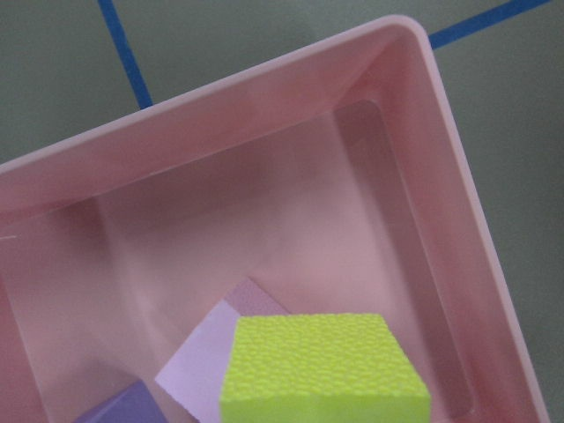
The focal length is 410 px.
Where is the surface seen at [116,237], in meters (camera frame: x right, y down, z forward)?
(-0.120, 0.020, 0.296)

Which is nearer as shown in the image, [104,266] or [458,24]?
[458,24]

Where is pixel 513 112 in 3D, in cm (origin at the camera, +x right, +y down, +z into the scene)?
(14.9, -6.3, 26.2)

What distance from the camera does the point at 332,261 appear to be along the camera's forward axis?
0.277 meters

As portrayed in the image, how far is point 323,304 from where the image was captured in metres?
0.279

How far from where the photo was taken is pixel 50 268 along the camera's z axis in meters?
0.303

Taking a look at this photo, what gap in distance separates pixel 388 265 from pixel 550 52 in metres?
0.171

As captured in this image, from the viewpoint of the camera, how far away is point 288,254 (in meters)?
0.280

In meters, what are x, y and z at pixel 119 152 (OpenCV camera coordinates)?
(-0.088, -0.031, 0.219)

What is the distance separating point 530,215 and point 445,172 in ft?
0.383

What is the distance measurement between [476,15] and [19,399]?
0.413 metres

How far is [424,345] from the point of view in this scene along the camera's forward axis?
0.892ft

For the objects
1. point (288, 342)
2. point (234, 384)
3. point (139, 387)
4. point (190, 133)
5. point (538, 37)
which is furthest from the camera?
point (139, 387)

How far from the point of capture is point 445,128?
16.9 cm

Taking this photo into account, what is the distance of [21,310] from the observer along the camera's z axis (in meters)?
0.308

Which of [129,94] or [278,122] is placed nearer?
[278,122]

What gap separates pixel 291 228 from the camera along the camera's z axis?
0.280 metres

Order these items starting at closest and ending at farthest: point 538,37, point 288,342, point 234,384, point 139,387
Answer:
point 234,384
point 288,342
point 538,37
point 139,387

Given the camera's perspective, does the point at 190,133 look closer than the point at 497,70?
Yes

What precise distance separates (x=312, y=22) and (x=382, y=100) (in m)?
0.073

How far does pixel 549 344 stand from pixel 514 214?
0.289ft

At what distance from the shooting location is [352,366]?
0.409ft

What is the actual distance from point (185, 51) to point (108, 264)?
0.536ft
